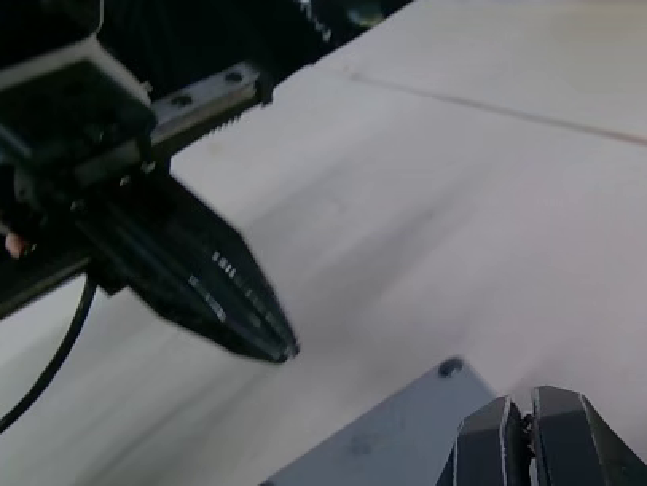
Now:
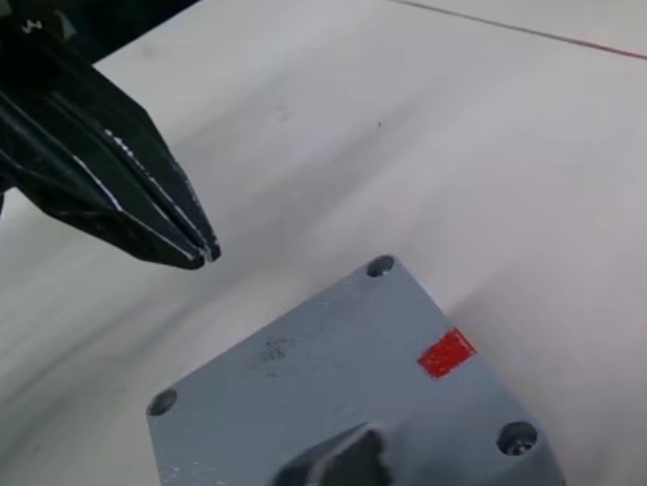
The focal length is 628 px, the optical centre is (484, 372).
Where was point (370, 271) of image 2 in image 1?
[441, 371]
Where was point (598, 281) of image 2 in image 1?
[638, 362]
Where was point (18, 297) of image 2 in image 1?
[108, 373]
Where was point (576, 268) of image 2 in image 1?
[617, 350]
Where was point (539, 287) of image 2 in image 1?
[584, 368]
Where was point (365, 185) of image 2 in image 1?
[420, 271]
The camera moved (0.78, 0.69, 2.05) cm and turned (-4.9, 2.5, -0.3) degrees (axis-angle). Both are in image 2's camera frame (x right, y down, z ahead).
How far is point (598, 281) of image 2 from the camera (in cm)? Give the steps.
Match in image 1: (638, 362)
Lens distortion: small
Without the rotation = (638, 362) rotated by (4.9, -2.5, 0.3) degrees = (610, 309)
Parallax in y = 309 − 281 = 28 px
Pixels from centre = 309 − 372 = -63 px
Depth = (focal length × move down − pixels from centre × move ahead) ÷ parallax = (628 × 0.69 − (-63) × 2.05) ÷ 28 = (433.32 − (-129.15)) ÷ 28 = 562.47 ÷ 28 = 20.1 cm
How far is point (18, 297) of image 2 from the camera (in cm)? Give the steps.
Match in image 1: (108, 373)
Lens distortion: too large to triangulate
Depth ≈ 25.5 cm
